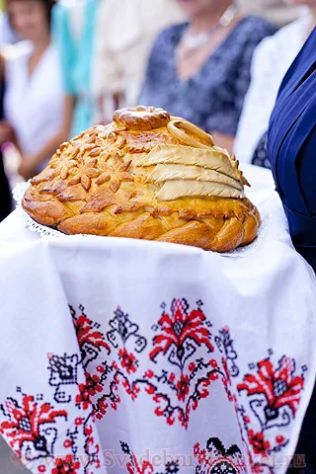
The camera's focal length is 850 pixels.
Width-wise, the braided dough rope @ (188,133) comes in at 0.1 feet.
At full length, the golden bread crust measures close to 1.0 feet.
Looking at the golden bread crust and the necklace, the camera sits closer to the golden bread crust.
